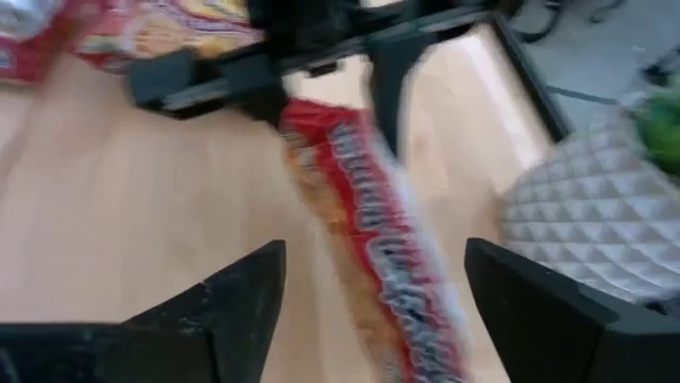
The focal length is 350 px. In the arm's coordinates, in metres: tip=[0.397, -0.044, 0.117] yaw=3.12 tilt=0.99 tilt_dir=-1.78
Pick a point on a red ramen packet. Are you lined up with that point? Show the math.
Red ramen packet: at (372, 245)
Going straight down, the gripper lands at: (368, 259)
Gap right in the picture: about 0.001 m
Gap up in the picture: about 0.004 m
Picture right, in the arm's axes = (cos(yaw), sin(yaw)) = (cos(3.12), sin(3.12)) = (-1.000, 0.022)
Picture up, in the arm's axes = (-sin(yaw), cos(yaw)) = (-0.022, -1.000)
Move = gap right * picture right + gap up * picture up = 0.001 * (-1.000, 0.022) + 0.004 * (-0.022, -1.000) = (-0.001, -0.004) m
Target = tip + move = (0.397, -0.044) + (-0.001, -0.004) = (0.396, -0.048) m
Distance to move = sqrt((-0.001)^2 + (-0.004)^2) = 0.004 m
Lined up (within 0.02 m)? 0.004 < 0.02, so yes
